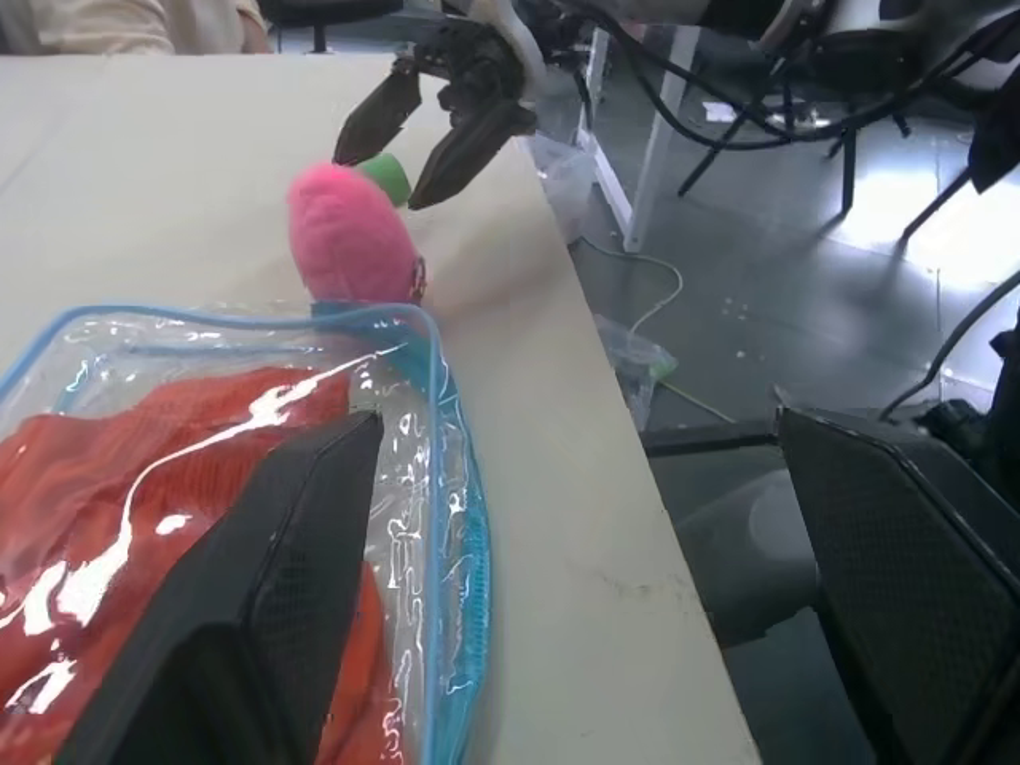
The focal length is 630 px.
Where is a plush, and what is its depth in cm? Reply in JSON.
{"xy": [349, 239], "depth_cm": 30.7}
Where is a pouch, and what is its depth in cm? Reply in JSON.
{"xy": [455, 496], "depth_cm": 27.7}
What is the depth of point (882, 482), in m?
0.07
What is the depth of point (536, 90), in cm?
33.8
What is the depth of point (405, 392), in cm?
31.4
